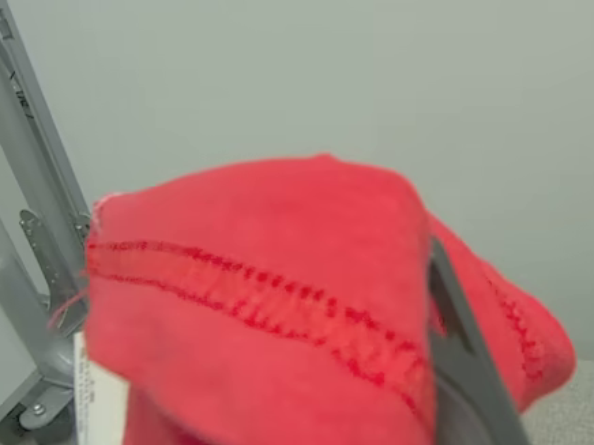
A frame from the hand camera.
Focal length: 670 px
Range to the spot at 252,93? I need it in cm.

69.4 centimeters.

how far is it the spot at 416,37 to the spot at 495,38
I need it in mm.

70 millimeters.

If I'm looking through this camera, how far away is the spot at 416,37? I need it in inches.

23.2 inches.

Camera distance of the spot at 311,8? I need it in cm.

61.3 centimeters.

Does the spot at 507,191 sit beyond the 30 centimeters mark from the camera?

Yes.

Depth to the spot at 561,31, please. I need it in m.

0.536 meters.

